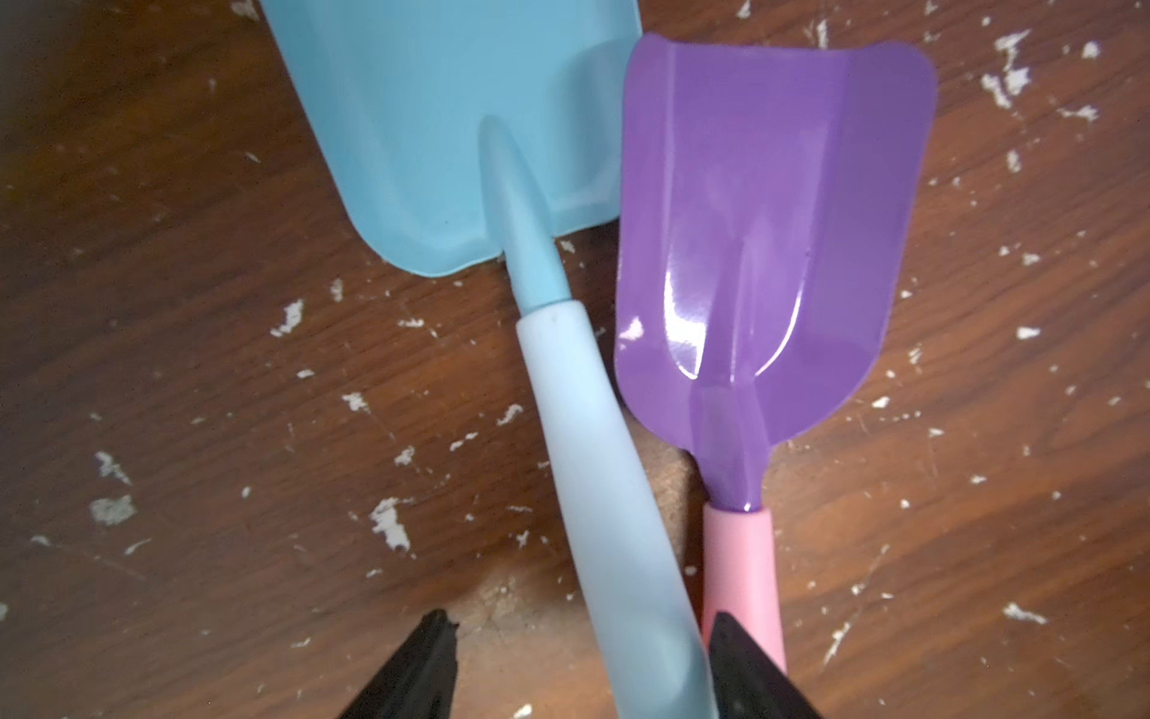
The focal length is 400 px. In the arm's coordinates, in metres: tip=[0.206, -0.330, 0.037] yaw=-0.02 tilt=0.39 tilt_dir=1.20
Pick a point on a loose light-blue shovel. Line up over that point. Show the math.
Loose light-blue shovel: at (461, 125)
Spot straight below the gripper: (565, 557)
Error right in the image: about -0.024 m
Error up in the image: about 0.108 m
Image right, in the arm's axes = (cos(yaw), sin(yaw)) = (cos(-0.02), sin(-0.02)) = (1.000, -0.020)
Image up, in the arm's axes = (-sin(yaw), cos(yaw)) = (0.020, 1.000)
Move = error right * image right + error up * image up = -0.024 * (1.000, -0.020) + 0.108 * (0.020, 1.000) = (-0.022, 0.108) m
Target = tip + move = (0.206, -0.330) + (-0.022, 0.108) = (0.184, -0.222) m
Length of the move = sqrt((-0.022)^2 + 0.108^2) = 0.110 m
Already lined up (within 0.02 m)? 0.110 >= 0.02, so no
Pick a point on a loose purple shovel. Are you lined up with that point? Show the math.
Loose purple shovel: at (766, 218)
Spot straight below the gripper: (565, 557)
Error right in the image: about 0.051 m
Error up in the image: about 0.087 m
Image right, in the arm's axes = (cos(yaw), sin(yaw)) = (cos(-0.02), sin(-0.02)) = (1.000, -0.020)
Image up, in the arm's axes = (-sin(yaw), cos(yaw)) = (0.020, 1.000)
Move = error right * image right + error up * image up = 0.051 * (1.000, -0.020) + 0.087 * (0.020, 1.000) = (0.053, 0.086) m
Target = tip + move = (0.206, -0.330) + (0.053, 0.086) = (0.259, -0.244) m
Length of the move = sqrt(0.053^2 + 0.086^2) = 0.101 m
Lined up (within 0.02 m)? 0.101 >= 0.02, so no
